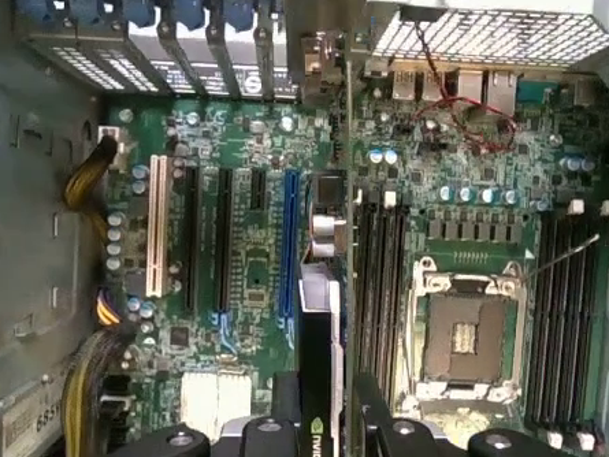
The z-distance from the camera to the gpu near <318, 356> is 14 cm.
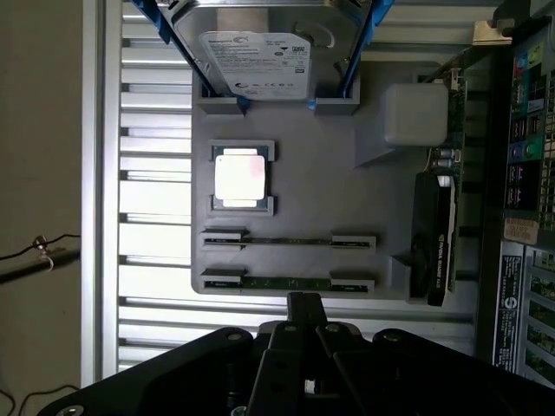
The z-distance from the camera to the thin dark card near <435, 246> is 23 cm.
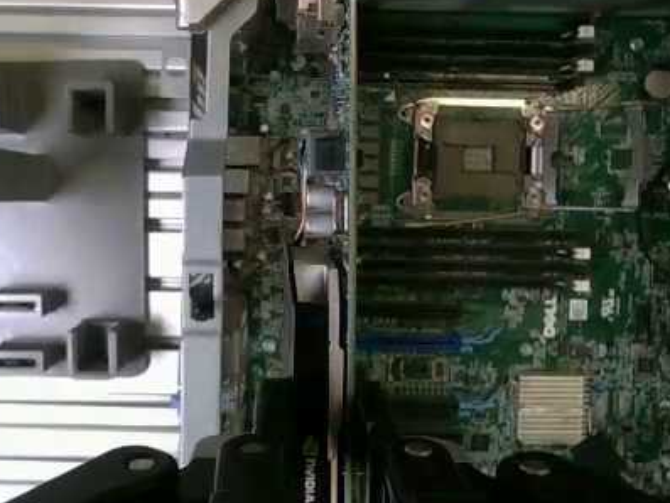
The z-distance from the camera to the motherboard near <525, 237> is 43 cm.
